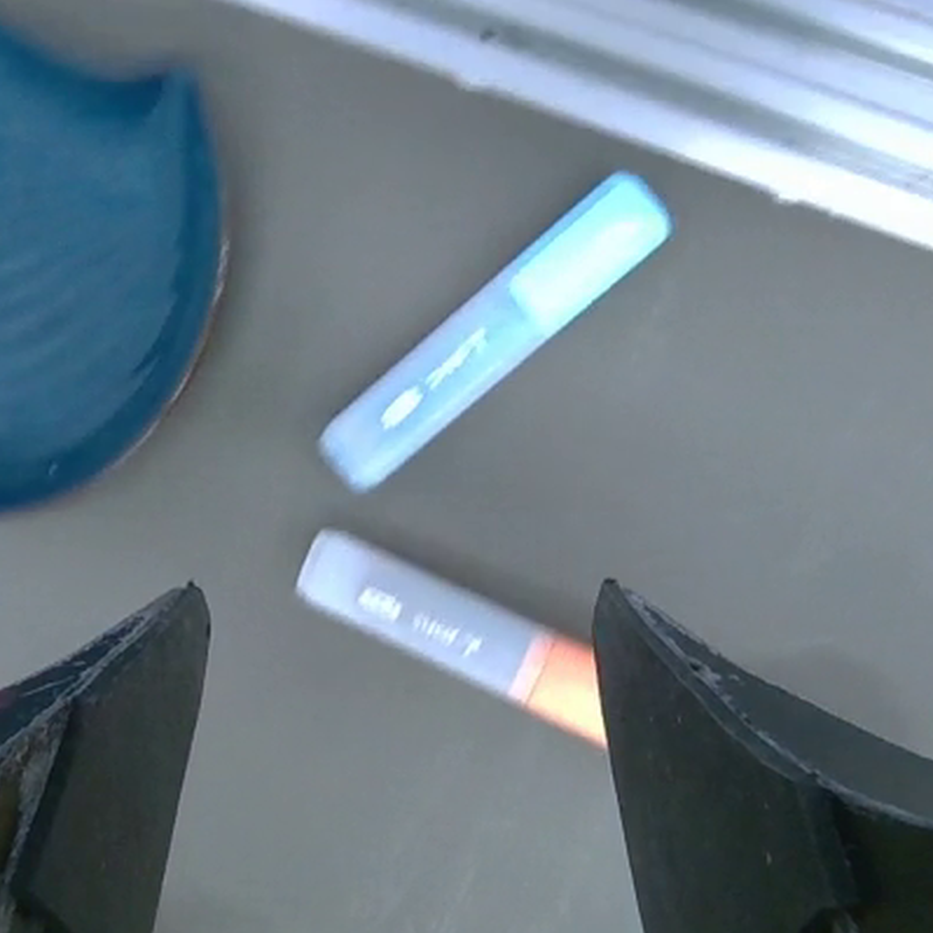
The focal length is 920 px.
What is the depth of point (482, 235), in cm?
27.1
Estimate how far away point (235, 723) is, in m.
0.302
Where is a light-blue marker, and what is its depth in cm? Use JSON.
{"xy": [494, 330], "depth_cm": 26.0}
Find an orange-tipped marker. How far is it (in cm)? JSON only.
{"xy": [447, 627], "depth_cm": 27.0}
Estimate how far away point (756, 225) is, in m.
0.256
